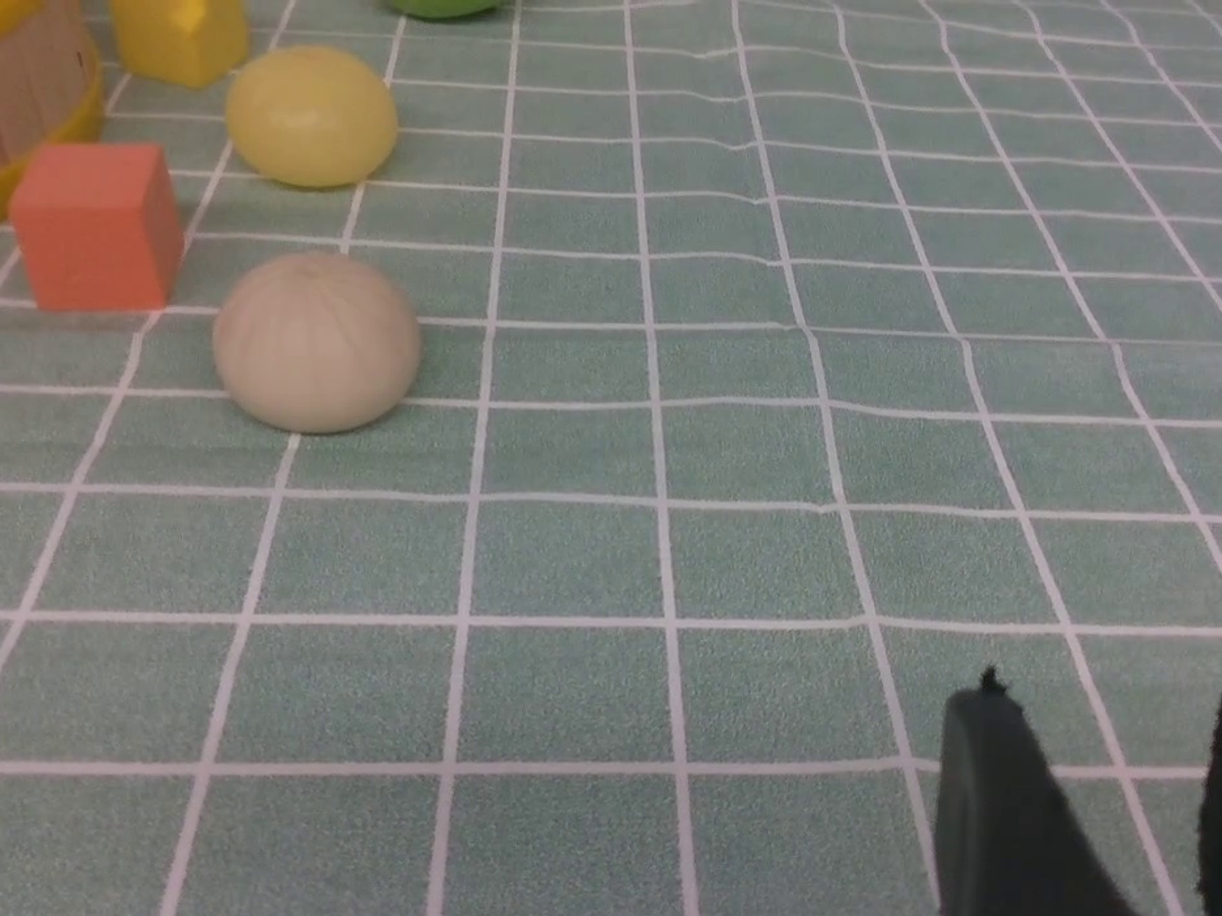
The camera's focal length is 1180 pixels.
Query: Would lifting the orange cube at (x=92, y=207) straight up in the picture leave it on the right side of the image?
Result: No.
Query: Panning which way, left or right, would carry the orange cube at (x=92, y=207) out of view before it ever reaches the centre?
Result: Right.
